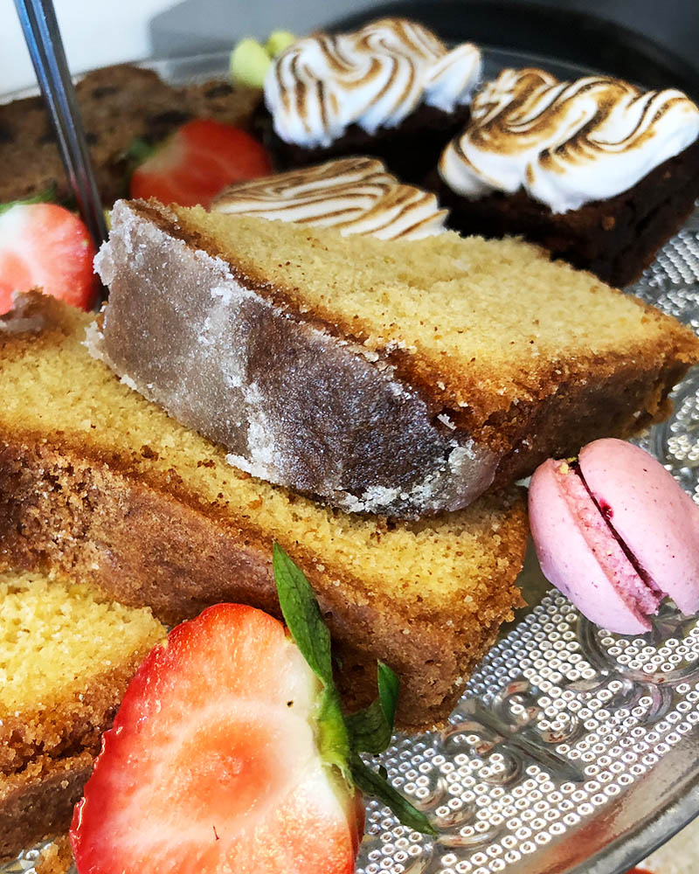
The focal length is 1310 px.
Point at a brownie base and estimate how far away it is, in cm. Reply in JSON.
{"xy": [384, 144], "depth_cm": 32.4}
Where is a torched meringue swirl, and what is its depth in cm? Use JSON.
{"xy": [339, 200], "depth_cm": 28.0}
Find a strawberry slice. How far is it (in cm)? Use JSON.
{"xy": [199, 164], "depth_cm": 32.6}
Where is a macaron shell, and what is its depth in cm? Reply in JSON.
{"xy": [576, 554], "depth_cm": 23.3}
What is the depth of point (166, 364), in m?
0.244
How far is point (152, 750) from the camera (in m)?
0.213
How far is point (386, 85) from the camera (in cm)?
31.7
